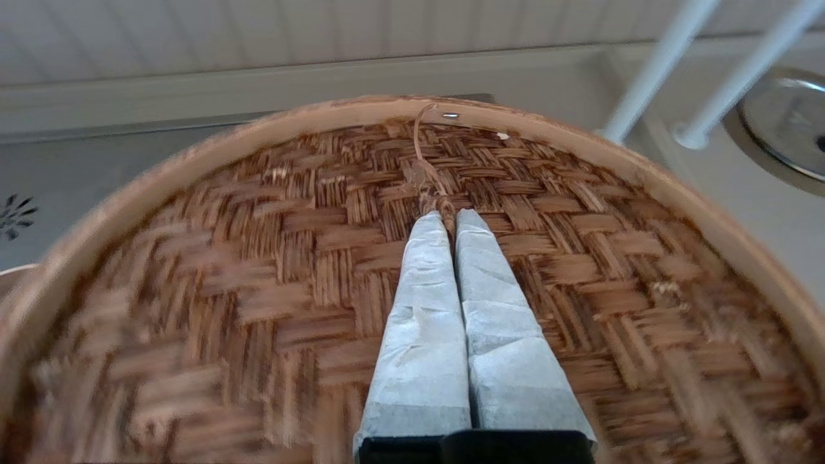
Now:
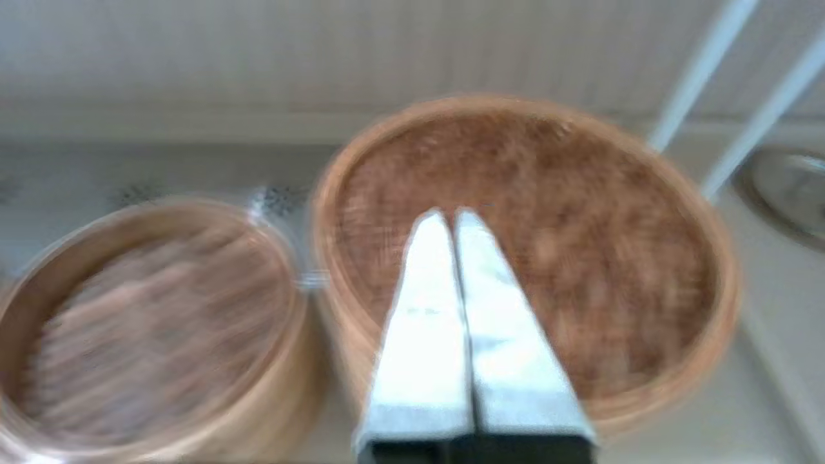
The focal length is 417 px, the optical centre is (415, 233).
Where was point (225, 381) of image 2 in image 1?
out of view
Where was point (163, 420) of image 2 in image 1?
out of view
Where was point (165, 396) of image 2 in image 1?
out of view
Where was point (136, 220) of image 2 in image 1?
out of view
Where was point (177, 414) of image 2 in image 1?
out of view
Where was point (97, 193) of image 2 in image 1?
out of view
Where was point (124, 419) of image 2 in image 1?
out of view
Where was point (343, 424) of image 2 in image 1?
out of view
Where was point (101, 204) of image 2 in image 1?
out of view
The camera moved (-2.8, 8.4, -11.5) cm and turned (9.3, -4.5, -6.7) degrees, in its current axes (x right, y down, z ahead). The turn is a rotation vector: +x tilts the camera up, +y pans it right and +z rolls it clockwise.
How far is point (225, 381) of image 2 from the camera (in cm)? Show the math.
Match in image 1: out of view, so can't triangulate
Estimated depth ≈ 33.3 cm
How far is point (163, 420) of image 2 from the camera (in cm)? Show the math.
Match in image 1: out of view, so can't triangulate
Estimated depth ≈ 31.1 cm
